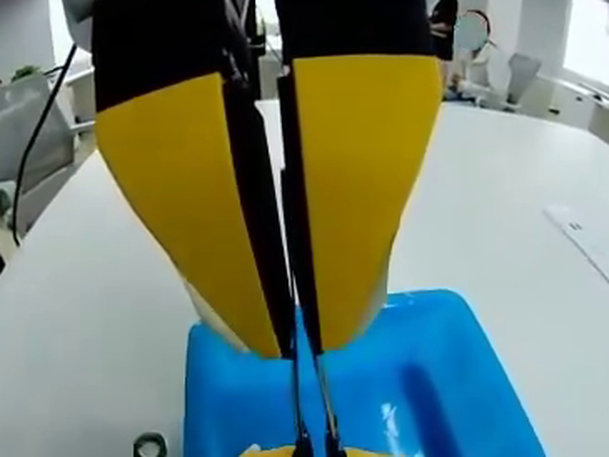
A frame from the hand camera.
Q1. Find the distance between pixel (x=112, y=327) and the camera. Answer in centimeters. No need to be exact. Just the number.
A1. 20

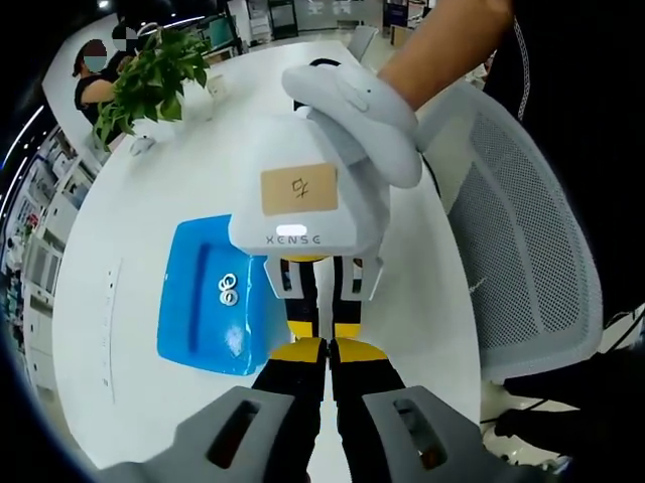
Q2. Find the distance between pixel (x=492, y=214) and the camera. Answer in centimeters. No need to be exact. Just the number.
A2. 24

